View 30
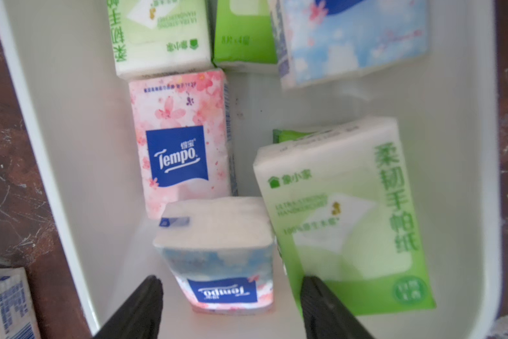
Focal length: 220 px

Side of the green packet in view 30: right.
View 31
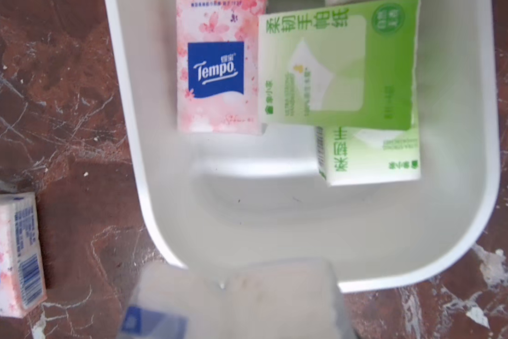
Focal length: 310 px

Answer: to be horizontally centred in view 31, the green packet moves left.
